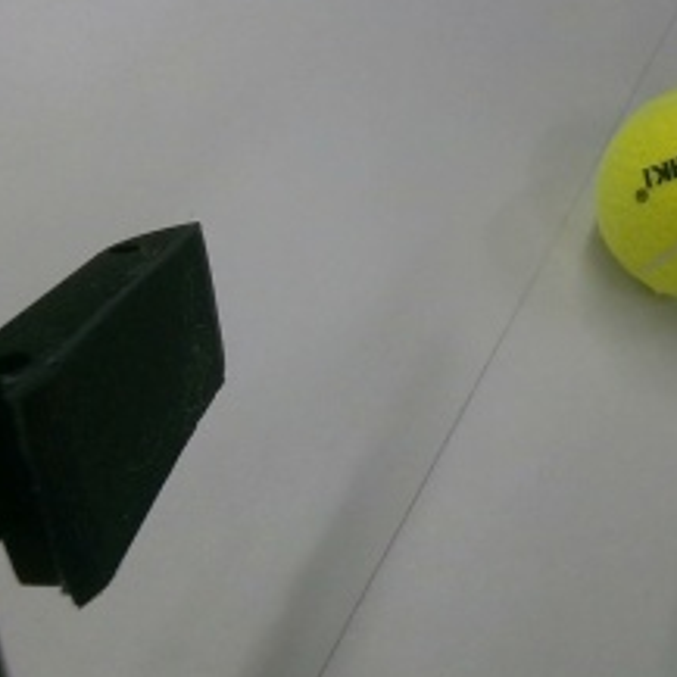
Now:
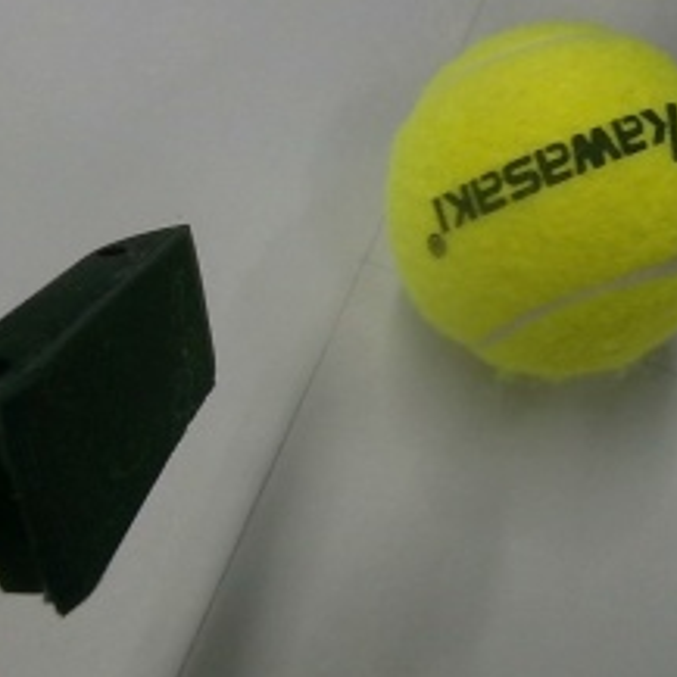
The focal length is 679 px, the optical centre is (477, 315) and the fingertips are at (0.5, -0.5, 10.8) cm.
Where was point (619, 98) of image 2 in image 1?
out of view
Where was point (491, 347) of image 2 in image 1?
[660, 265]
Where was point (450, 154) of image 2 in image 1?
[657, 145]
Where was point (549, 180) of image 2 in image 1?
out of view
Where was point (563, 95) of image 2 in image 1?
out of view
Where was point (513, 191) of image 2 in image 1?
out of view
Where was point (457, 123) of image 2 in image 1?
[662, 129]
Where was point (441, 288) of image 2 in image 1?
[638, 223]
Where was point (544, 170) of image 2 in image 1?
out of view
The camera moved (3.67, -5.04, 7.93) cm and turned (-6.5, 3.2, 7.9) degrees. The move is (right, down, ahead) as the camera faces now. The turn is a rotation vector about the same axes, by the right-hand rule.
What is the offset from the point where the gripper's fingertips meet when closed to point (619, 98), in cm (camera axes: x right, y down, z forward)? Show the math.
Match in image 1: out of view, so can't triangulate
Depth by eye: about 10.6 cm
Right of the camera = (x - centre x) * depth / focal length = (619 - 477) * 10.6 / 679 = 2.2 cm
Down from the camera = (y - centre y) * depth / focal length = (98 - 315) * 10.6 / 679 = -3.4 cm
From the fingertips = (right, down, depth) - fingertips = (2.2, -3.4, 10.6) - (0.5, -0.5, 10.8) = (1.7, -2.9, -0.2) cm
Between the fingers? no
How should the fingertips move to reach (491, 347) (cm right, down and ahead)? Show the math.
Match in image 1: (660, 265)
Lens distortion: small
With the camera's turn undone = (660, 265) rotated by (6.5, -3.2, -7.9) degrees = (609, 166)
Shift in y = 166 - 347 = -181 px
Pixels from centre = 166 - 315 = -149 px
Depth = (focal length * move down - pixels from centre * move ahead) / shift = (679 * (-5.04) - (-149) * 7.93) / (-181) = (-3422.16 - (-1181.57)) / (-181) = -2240.59 / (-181) = 12.4 cm
Right of the camera = (x - centre x) * depth / focal length = (491 - 477) * 12.4 / 679 = 0.3 cm
Down from the camera = (y - centre y) * depth / focal length = (347 - 315) * 12.4 / 679 = 0.6 cm
From the fingertips = (right, down, depth) - fingertips = (0.3, 0.6, 12.4) - (0.5, -0.5, 10.8) = (-0.2, 1.1, 1.6) cm
Between the fingers? maybe
